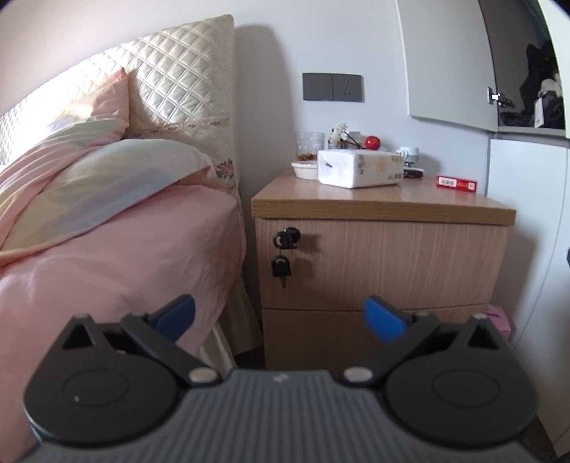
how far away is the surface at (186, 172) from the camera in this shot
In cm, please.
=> 44.5 centimeters
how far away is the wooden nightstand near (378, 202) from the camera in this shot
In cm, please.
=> 31.5 centimeters
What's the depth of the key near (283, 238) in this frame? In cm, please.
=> 33.4 centimeters
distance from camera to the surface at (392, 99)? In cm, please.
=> 66.7 centimeters
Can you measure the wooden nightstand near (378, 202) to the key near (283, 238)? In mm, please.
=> 128 millimeters
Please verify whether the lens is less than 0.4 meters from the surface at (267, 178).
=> no
